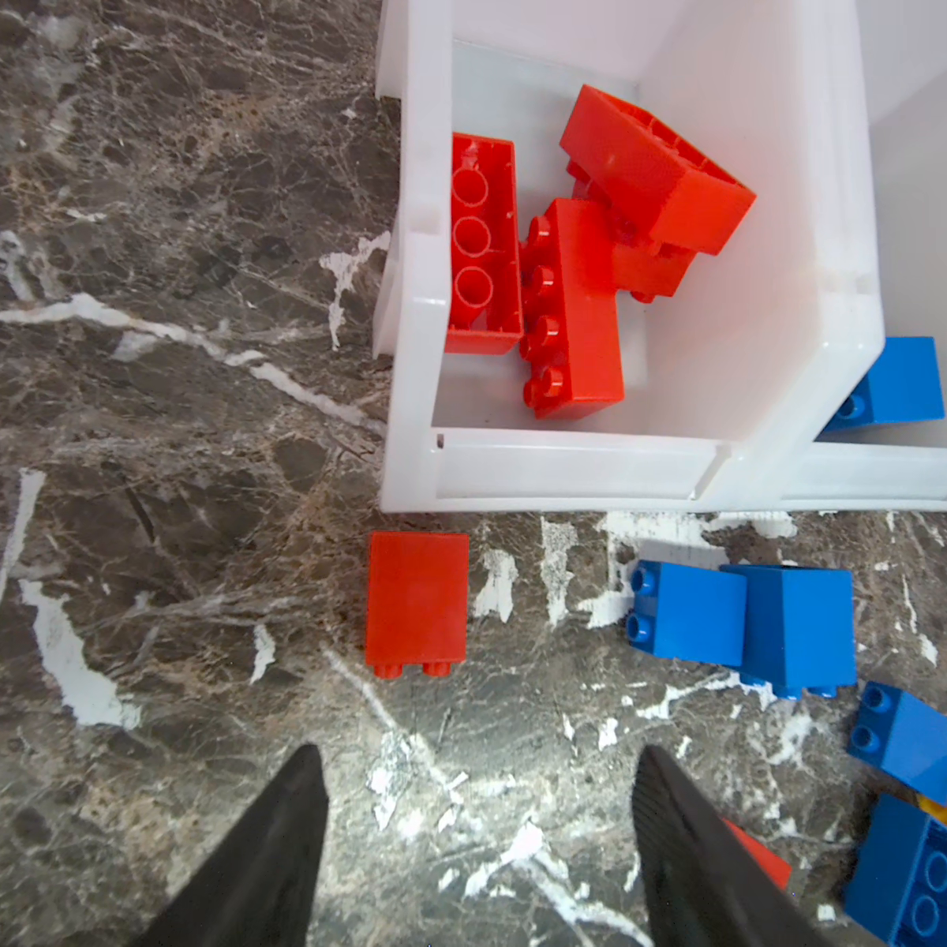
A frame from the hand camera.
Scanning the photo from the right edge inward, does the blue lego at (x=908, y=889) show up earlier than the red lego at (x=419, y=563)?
yes
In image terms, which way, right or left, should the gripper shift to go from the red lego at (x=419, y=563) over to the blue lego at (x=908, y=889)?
right
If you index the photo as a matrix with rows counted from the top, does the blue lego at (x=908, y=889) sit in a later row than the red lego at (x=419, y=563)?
yes
